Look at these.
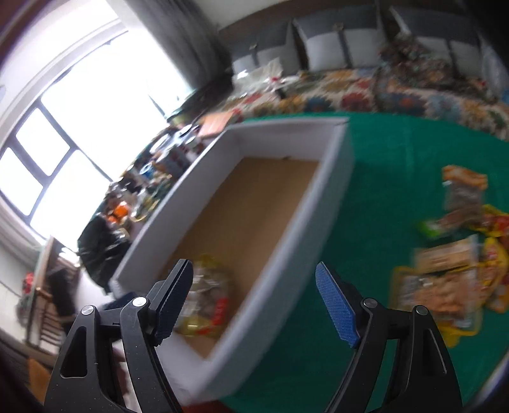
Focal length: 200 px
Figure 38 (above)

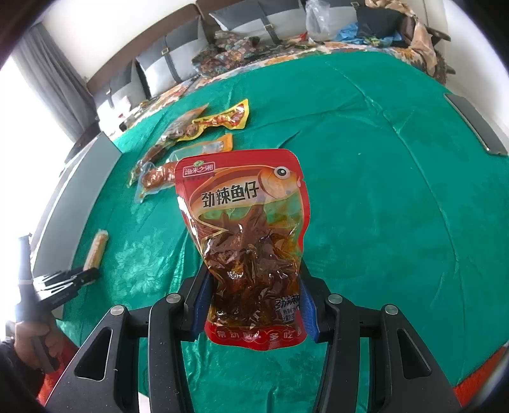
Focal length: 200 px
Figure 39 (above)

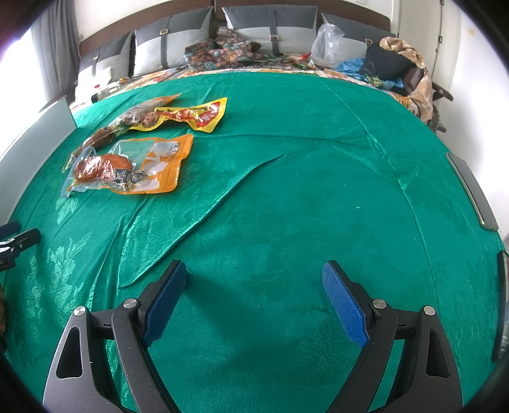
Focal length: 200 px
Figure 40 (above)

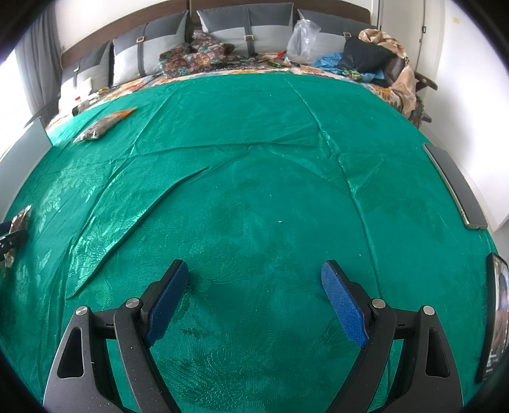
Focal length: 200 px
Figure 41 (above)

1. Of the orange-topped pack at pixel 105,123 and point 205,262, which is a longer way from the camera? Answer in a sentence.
Out of the orange-topped pack at pixel 105,123 and point 205,262, the one further from the camera is the orange-topped pack at pixel 105,123.
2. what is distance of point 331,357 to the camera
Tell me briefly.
Point 331,357 appears at a camera distance of 7.9 cm.
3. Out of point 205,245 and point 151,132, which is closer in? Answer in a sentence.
Between point 205,245 and point 151,132, the lens is nearest to point 205,245.
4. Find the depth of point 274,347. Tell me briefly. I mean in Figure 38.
The distance from the camera to point 274,347 is 22.0 cm.
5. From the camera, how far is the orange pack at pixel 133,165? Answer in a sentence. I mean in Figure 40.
The distance from the camera to the orange pack at pixel 133,165 comes out to 17.1 cm.
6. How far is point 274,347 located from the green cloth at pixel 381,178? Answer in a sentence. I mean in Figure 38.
From point 274,347 to the green cloth at pixel 381,178 it is 32.7 cm.
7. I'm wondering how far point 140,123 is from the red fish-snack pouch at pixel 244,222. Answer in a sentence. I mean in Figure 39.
A straight line from the red fish-snack pouch at pixel 244,222 to point 140,123 would be 69.8 cm long.
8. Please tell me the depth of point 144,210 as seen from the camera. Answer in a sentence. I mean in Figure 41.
The distance from the camera to point 144,210 comes out to 14.5 cm.
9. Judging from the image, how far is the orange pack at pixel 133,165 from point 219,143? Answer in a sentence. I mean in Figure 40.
The orange pack at pixel 133,165 and point 219,143 sit about 9.3 cm from each other.
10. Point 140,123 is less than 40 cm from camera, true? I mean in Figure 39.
no
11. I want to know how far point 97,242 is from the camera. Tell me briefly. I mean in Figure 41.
Point 97,242 appears at a camera distance of 12.5 cm.
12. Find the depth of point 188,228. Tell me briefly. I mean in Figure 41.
From the lens, point 188,228 is about 13.3 cm away.
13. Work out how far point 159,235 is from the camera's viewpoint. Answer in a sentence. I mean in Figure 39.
The distance from the camera to point 159,235 comes out to 21.9 cm.
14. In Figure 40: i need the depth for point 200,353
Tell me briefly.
The distance between the lens and point 200,353 is 8.3 cm.
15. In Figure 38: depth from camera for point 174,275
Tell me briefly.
Point 174,275 sits 9.2 cm from the camera.
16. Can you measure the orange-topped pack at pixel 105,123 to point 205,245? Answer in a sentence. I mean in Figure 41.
The straight-line distance between the orange-topped pack at pixel 105,123 and point 205,245 is 30.4 cm.
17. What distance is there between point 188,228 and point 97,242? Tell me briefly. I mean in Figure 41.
The estimated distance from point 97,242 to point 188,228 is 8.5 cm.
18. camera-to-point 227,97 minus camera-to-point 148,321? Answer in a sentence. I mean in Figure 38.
How much farther point 227,97 is than point 148,321 from the camera: 123.1 cm.
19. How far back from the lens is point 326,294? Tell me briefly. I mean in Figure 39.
The depth at point 326,294 is 7.7 cm.
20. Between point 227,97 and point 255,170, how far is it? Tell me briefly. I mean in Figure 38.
The distance of point 255,170 from point 227,97 is about 114.0 cm.
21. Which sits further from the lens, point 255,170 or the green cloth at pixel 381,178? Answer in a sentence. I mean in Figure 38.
Of the green cloth at pixel 381,178 and point 255,170, the camera is farther from point 255,170.
